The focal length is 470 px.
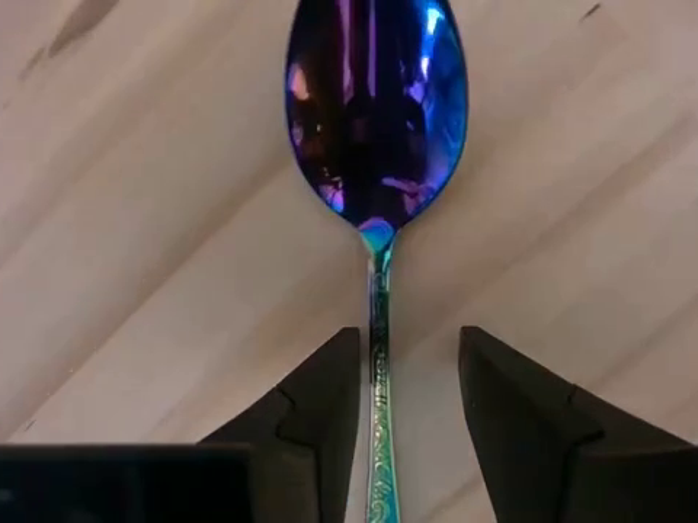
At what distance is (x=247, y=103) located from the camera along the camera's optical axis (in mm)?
107

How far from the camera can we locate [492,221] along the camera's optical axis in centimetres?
10.6

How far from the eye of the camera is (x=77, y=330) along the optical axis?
12.3 cm

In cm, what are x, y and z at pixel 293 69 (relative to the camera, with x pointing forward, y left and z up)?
(9.6, 1.1, 3.9)

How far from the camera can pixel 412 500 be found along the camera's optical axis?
12.1cm

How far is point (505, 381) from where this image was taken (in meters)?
0.08

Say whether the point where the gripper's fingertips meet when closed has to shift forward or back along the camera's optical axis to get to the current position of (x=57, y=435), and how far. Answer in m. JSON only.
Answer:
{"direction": "forward", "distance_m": 0.022}

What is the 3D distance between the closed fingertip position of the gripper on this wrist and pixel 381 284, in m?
0.02

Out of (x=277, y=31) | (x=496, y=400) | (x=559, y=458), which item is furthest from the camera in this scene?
(x=277, y=31)

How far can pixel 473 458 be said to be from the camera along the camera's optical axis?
117 millimetres

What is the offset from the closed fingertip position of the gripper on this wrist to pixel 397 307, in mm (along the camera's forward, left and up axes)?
(4, 4, 8)

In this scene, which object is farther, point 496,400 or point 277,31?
point 277,31

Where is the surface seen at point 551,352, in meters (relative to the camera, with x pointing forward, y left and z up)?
(0.109, -0.048, -0.022)

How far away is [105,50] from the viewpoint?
0.358 ft

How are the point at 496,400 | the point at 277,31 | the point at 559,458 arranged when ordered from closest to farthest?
the point at 559,458, the point at 496,400, the point at 277,31

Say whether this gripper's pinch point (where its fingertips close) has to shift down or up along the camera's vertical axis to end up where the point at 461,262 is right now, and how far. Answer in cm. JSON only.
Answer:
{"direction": "up", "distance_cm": 1.9}

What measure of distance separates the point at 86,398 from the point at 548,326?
0.12 m

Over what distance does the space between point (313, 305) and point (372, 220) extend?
1.08 inches

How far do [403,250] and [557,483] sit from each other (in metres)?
0.06

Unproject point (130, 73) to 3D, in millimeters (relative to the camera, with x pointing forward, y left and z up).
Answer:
(109, 50, 43)

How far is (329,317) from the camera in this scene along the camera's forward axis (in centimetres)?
11.5

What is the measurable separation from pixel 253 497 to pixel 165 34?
0.10m

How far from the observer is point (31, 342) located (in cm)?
12.6

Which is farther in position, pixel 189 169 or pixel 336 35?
pixel 189 169

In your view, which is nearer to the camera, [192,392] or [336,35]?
[336,35]

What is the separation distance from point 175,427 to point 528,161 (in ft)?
0.36

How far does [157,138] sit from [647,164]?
11.1cm
